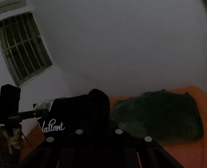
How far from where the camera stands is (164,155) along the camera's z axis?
0.05 m

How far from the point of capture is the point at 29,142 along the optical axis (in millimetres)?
323

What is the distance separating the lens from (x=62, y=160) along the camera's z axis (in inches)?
1.77

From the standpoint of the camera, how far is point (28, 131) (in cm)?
40.4

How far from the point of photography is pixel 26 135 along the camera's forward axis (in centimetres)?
38.5

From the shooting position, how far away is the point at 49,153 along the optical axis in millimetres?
50

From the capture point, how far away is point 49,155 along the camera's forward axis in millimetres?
48

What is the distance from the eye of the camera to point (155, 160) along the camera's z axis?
0.148 ft

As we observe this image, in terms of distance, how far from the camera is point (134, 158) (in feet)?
0.16
